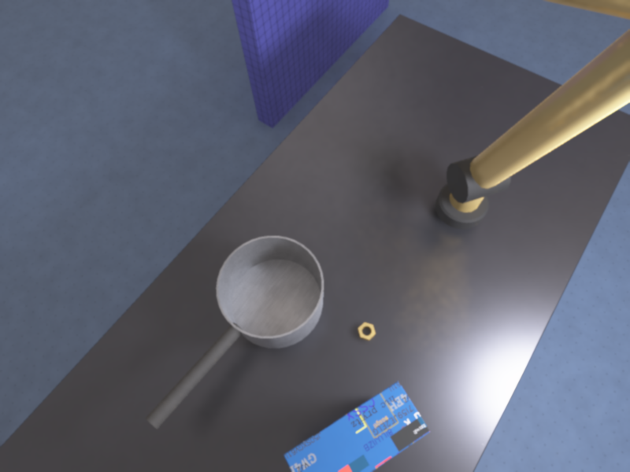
The box near [362, 436] has a depth from the camera of 44.3 cm.
In camera coordinates, the spot at [21, 9] has a depth of 205.8 cm.
In terms of distance to the camera, between the nut near [369, 327] and the spot at [166, 112] the larger belongs to the spot at [166, 112].
In this image, the depth of the spot at [104, 237] is roughly 150.9 cm.
The camera depth at the pot near [259, 304] is 74.2 cm.
Of the spot at [612, 286] and the spot at [383, 355], the one with the larger depth is the spot at [612, 286].
Seen from the camera, of the spot at [598, 240] and the spot at [331, 471] the further one is the spot at [598, 240].
